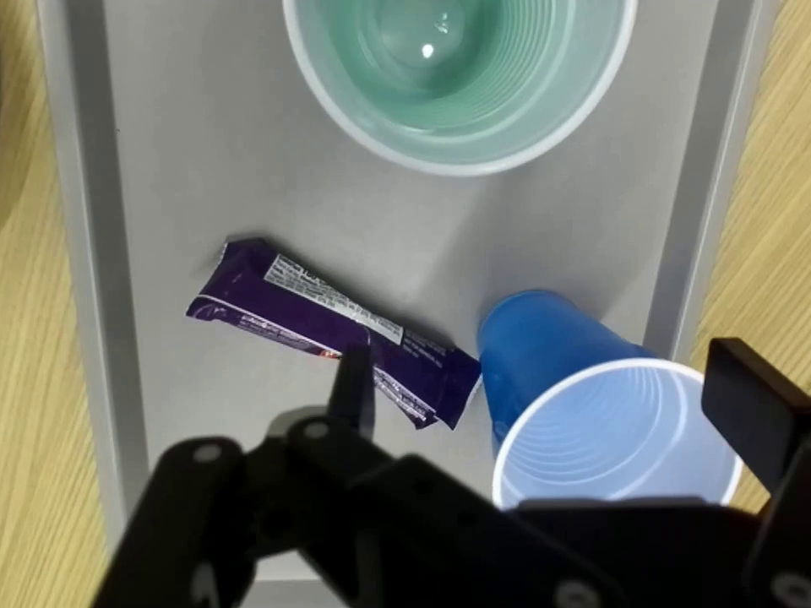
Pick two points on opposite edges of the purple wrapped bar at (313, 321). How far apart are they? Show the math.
Actual size ≈ 14.1 cm
Edge pixels: (213, 272), (469, 397)
Size in pixels = sqrt((469 - 213)^2 + (397 - 272)^2) = 285 px
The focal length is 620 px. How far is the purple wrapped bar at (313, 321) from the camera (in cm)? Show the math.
Distance = focal length * actual size / size in pixels = 620 * 14.1 / 285 = 30.7 cm
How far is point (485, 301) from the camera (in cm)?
32.0
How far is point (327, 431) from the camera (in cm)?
11.1
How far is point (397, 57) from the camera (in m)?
0.27
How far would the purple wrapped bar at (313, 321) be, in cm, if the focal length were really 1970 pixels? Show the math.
Distance = focal length * actual size / size in pixels = 1970 * 14.1 / 285 = 97.5 cm
